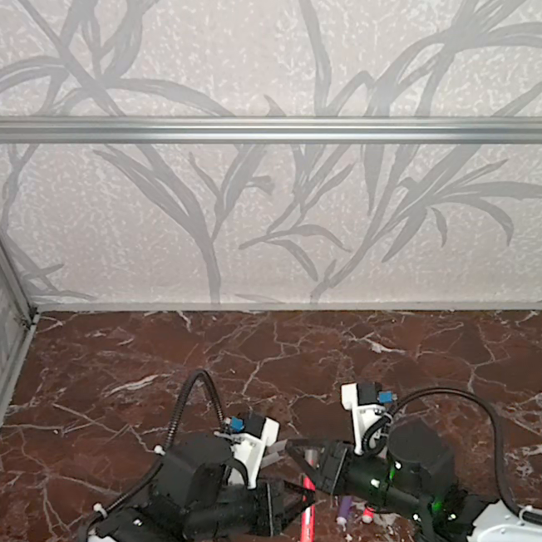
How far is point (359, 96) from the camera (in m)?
0.950
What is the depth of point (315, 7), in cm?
85.1
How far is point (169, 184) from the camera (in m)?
1.063
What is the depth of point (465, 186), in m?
1.070
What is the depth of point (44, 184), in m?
1.059
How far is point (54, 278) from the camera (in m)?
1.222
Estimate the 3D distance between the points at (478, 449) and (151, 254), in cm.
70.0
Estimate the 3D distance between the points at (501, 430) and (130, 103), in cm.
81.6
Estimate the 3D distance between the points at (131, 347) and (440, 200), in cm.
63.7
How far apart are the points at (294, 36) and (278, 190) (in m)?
0.261
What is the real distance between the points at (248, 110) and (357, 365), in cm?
48.4
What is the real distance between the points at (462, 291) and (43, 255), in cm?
83.5
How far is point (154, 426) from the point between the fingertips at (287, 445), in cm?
33.2
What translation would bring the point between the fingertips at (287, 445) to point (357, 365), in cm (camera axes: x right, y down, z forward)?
13.0, -10.6, 33.1
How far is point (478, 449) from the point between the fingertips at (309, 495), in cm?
37.4
